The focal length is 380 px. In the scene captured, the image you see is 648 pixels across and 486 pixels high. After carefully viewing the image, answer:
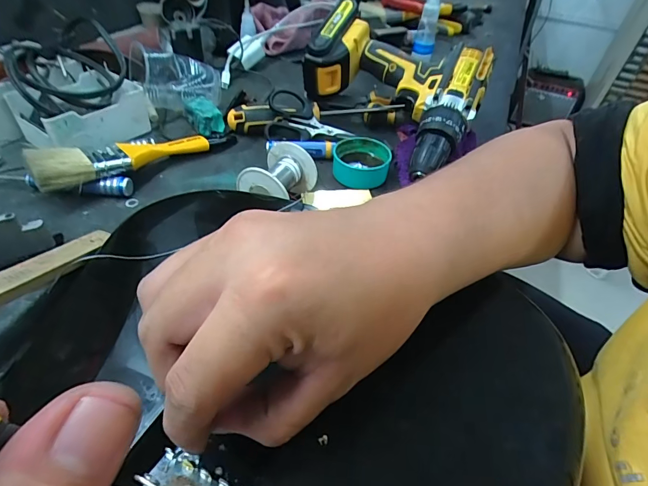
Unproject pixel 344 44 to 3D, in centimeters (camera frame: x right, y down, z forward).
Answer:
(2.5, -23.4, 45.2)

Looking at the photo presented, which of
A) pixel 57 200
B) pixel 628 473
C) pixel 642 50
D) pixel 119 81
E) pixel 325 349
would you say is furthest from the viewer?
pixel 642 50

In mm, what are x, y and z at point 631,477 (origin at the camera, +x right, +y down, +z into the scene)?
(176, 134, 218)

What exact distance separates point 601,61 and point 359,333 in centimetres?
266.8

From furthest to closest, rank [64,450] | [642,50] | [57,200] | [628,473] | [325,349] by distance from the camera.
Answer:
[642,50] > [57,200] > [628,473] > [325,349] > [64,450]

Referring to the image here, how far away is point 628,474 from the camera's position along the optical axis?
8.66 inches

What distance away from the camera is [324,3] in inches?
25.11

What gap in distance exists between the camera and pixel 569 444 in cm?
30.1

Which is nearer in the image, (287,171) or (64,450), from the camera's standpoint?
(64,450)

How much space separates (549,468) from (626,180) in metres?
0.228

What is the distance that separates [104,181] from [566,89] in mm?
2446

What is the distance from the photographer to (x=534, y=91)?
2132mm

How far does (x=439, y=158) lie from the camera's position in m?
0.390

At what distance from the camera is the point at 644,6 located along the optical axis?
1.677 meters

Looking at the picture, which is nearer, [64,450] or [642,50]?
[64,450]

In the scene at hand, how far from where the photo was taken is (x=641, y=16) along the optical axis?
1.671 m

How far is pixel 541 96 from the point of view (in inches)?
83.95

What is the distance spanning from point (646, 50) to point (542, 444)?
7.099ft

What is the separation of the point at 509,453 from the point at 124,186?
409 millimetres

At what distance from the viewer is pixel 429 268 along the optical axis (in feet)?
0.580

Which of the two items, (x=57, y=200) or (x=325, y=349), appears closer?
(x=325, y=349)

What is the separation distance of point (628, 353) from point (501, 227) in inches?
6.05

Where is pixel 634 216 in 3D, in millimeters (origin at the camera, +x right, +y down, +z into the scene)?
(222, -19, 273)
